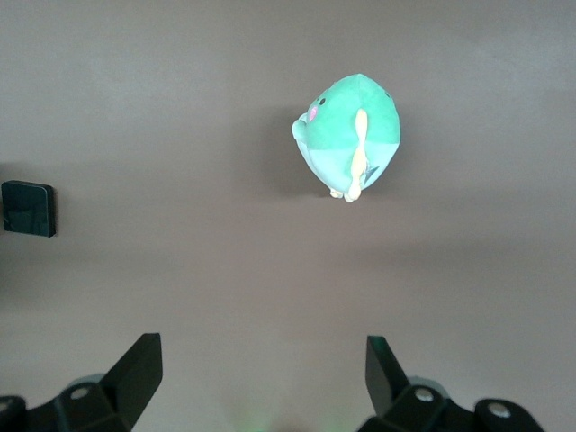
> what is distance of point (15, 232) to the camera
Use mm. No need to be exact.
561 millimetres
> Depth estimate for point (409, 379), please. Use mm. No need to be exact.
630 millimetres
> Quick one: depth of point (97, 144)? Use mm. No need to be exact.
534 millimetres
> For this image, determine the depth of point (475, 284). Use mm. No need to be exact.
580 millimetres
